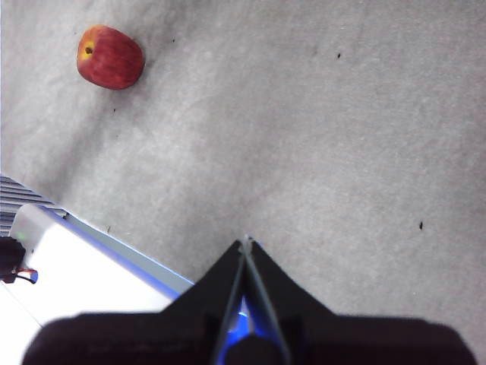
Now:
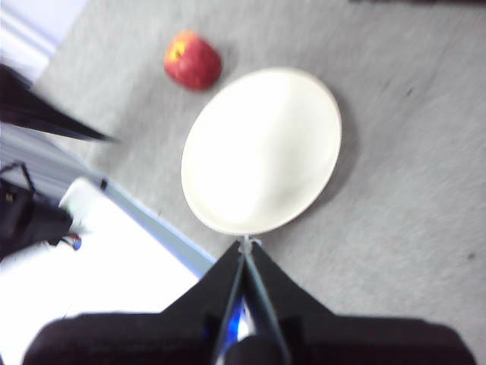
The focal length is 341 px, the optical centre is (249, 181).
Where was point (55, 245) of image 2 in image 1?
[12, 282]
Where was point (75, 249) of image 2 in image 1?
[33, 282]
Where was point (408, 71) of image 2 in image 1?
[336, 31]
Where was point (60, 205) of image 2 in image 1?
[9, 237]
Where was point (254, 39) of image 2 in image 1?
[171, 20]
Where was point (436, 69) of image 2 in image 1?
[363, 23]
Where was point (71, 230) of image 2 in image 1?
[25, 262]
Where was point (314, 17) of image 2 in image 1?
out of view
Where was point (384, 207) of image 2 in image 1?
[332, 185]
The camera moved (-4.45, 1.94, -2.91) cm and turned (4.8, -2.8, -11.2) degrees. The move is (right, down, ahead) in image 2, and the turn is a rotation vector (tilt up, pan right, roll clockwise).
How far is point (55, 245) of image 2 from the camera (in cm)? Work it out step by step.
Same point in image 1: (12, 282)
Lens distortion: small
With the camera's turn undone = (12, 282) rotated by (-4.8, 2.8, 11.2) degrees = (13, 263)
Parallax in x = 13 - 55 = -42 px
Pixels from centre = 13 - 249 = -236 px
Depth = (focal length * move right - pixels from centre * move ahead) / parallax = (341 * (-4.45) - (-236) * (-2.91)) / (-42) = (-1517.45 - 686.76) / (-42) = -2204.21 / (-42) = 52.5 cm
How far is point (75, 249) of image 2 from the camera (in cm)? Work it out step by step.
Same point in image 1: (33, 282)
Lens distortion: small
With the camera's turn undone = (33, 282) rotated by (-4.8, 2.8, 11.2) degrees = (33, 268)
Parallax in x = 33 - 75 = -42 px
Pixels from centre = 33 - 249 = -216 px
Depth = (focal length * move right - pixels from centre * move ahead) / parallax = (341 * (-4.45) - (-216) * (-2.91)) / (-42) = (-1517.45 - 628.56) / (-42) = -2146.01 / (-42) = 51.1 cm
